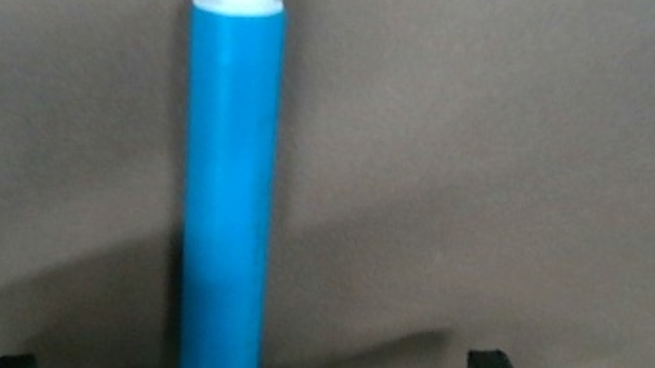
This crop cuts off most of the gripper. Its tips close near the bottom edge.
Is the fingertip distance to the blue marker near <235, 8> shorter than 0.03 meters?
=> No.
